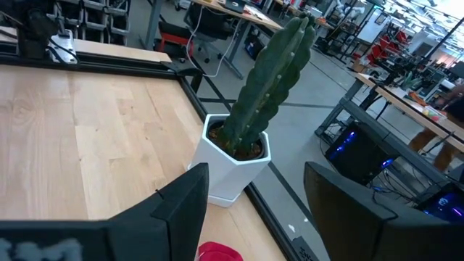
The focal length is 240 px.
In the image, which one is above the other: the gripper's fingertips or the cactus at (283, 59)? The cactus at (283, 59).
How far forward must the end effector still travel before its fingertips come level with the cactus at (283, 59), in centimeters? 24.5 centimeters.
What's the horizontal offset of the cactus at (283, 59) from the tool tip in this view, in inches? 2.3 inches right.
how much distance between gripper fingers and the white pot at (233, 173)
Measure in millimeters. 291 millimeters.
